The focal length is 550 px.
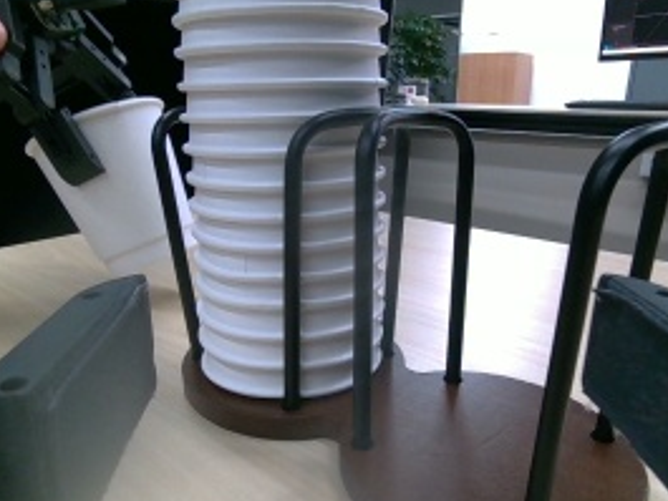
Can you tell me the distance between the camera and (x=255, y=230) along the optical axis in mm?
210

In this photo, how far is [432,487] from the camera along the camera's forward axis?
180 millimetres

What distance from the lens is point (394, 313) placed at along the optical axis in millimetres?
259

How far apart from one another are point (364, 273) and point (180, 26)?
0.389ft

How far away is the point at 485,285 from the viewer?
406 mm

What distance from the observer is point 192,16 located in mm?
200

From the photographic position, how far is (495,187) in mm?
1621

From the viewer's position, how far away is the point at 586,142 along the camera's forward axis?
1.444m

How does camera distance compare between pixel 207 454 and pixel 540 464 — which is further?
pixel 207 454

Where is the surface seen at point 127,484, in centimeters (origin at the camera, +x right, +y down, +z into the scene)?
(-7.6, 8.6, 19.5)

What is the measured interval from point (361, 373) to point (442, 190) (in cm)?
157.6

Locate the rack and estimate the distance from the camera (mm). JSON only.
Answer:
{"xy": [495, 472], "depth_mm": 187}

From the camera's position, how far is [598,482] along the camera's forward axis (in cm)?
18.1

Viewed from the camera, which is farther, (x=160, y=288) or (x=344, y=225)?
(x=160, y=288)

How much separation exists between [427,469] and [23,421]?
6.09 inches

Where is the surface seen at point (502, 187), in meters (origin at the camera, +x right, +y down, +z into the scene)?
(0.490, -0.182, 1.607)

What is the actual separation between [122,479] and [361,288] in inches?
4.51

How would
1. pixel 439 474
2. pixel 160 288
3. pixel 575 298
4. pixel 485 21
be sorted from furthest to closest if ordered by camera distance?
1. pixel 485 21
2. pixel 160 288
3. pixel 439 474
4. pixel 575 298
